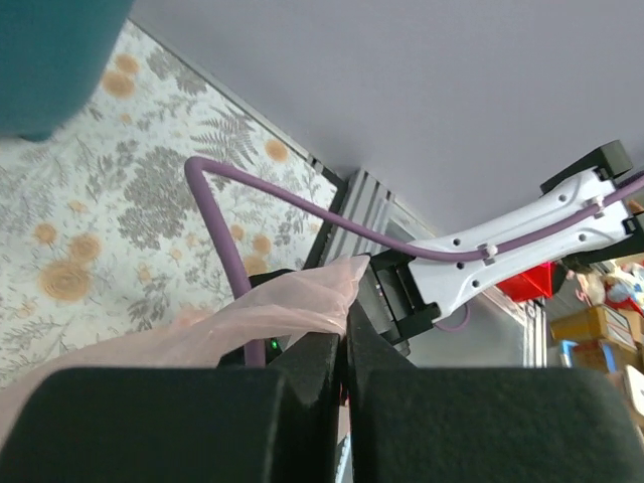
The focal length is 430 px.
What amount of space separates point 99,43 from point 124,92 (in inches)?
7.64

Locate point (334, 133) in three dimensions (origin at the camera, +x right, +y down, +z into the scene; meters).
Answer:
(0.024, -0.193, 0.776)

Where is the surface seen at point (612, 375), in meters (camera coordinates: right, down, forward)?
(1.436, 0.665, 2.020)

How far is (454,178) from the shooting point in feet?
2.527

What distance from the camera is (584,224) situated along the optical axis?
1.047 ft

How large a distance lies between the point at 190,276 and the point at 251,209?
0.464 ft

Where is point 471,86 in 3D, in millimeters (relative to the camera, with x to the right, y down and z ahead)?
(224, -232, 633)

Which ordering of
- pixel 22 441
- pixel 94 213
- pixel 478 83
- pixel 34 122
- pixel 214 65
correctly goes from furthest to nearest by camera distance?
pixel 214 65 > pixel 478 83 > pixel 94 213 > pixel 34 122 > pixel 22 441

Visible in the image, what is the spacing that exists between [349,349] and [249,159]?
0.604 m

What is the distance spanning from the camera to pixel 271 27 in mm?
660

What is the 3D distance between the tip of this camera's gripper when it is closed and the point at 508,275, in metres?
0.222

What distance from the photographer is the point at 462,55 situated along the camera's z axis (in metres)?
0.603

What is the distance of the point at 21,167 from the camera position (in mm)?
487

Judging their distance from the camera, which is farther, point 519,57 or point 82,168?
point 519,57

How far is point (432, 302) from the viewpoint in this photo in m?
0.315

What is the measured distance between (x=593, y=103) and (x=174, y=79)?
60.8 cm

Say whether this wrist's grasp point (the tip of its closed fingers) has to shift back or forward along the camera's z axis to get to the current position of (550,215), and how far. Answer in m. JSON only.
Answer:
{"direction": "forward", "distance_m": 0.173}

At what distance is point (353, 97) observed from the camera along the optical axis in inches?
27.88

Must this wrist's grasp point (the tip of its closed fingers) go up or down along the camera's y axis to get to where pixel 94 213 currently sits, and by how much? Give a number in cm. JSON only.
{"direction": "up", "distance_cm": 5.2}

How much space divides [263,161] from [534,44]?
421 millimetres

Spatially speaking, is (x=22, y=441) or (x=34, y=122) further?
(x=34, y=122)

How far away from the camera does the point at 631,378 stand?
1.951 metres

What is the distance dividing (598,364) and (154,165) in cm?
233.4

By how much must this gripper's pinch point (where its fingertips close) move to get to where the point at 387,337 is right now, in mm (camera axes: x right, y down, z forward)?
(39, 48, 155)

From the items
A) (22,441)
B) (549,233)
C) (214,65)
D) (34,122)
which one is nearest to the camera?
(22,441)

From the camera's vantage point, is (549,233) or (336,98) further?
(336,98)

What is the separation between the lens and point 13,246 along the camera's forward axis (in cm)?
45.3
